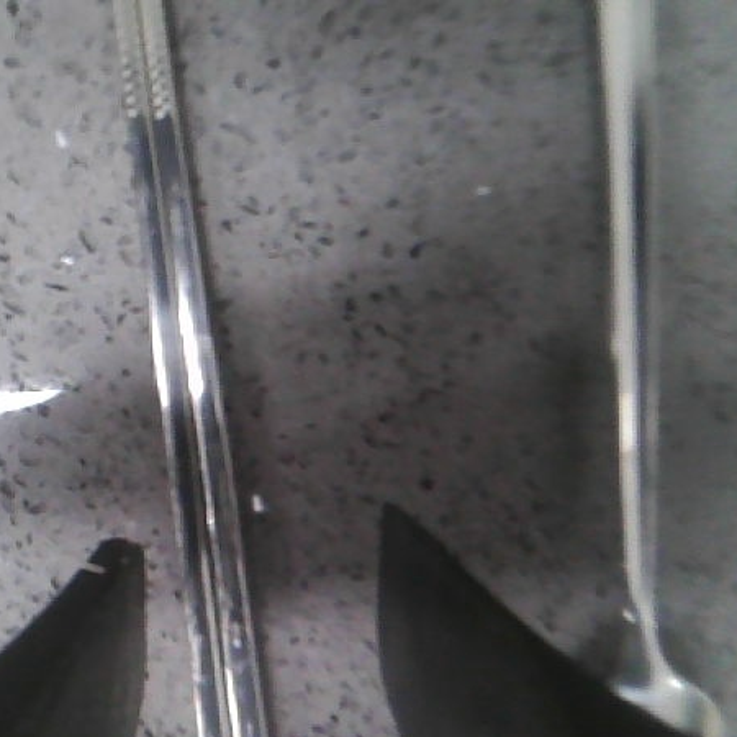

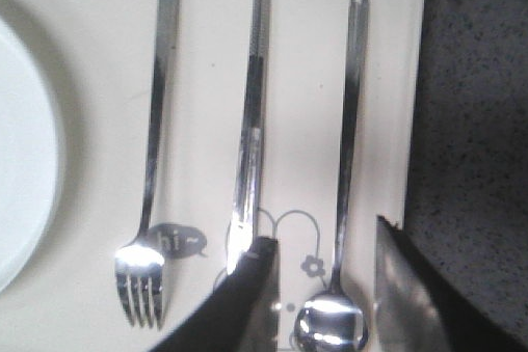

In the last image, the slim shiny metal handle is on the right.
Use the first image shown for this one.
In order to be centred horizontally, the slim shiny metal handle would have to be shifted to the right.
